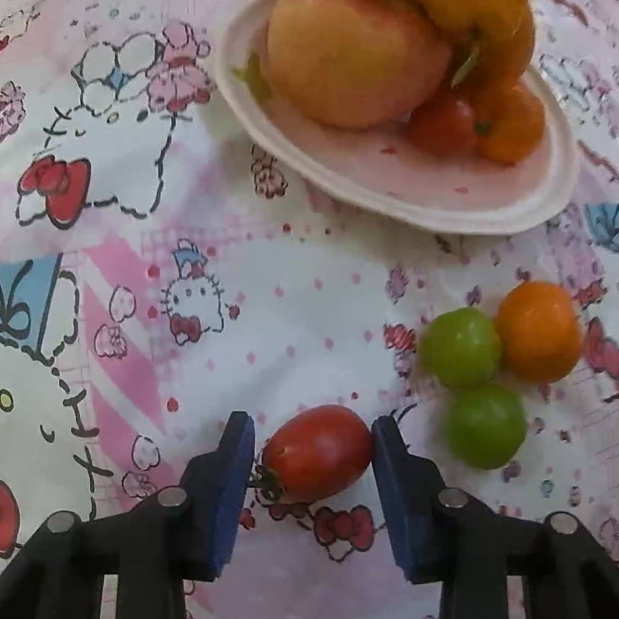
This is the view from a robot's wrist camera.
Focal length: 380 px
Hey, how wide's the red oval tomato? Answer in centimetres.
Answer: 3.4 centimeters
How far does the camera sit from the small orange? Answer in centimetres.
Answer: 13.1 centimeters
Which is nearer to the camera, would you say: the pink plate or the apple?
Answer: the apple
